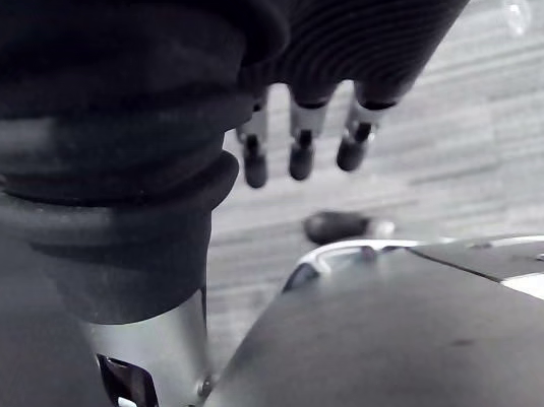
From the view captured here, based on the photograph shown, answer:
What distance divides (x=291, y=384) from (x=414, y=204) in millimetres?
499

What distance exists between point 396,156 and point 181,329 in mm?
536

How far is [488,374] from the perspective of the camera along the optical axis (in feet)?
0.268

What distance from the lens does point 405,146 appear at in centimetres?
53.9

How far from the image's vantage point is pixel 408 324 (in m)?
0.109

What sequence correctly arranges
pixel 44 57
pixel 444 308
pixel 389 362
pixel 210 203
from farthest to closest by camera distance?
1. pixel 444 308
2. pixel 389 362
3. pixel 210 203
4. pixel 44 57

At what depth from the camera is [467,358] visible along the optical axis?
8.8 cm

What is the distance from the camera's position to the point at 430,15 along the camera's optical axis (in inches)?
3.06

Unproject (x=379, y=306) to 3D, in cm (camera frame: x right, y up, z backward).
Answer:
(4.5, -4.3, -12.5)

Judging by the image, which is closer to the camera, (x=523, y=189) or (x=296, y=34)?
(x=296, y=34)

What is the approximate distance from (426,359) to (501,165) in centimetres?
53.3

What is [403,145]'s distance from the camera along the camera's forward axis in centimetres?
54.0

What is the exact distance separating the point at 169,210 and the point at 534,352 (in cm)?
10.8

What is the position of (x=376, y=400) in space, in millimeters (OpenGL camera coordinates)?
(28, -53, -80)

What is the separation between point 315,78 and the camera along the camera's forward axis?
4.05 inches

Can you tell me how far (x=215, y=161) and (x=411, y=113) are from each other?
1.833 feet

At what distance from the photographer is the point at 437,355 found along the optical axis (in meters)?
0.091

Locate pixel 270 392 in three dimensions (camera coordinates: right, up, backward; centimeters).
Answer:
(0.0, -5.6, -8.8)

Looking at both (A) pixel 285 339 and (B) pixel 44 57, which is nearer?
(B) pixel 44 57

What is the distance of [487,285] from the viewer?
0.126 metres

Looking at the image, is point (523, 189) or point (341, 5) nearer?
point (341, 5)

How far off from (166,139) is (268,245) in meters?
0.546

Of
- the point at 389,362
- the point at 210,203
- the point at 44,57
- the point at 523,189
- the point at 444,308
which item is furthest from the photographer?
the point at 523,189
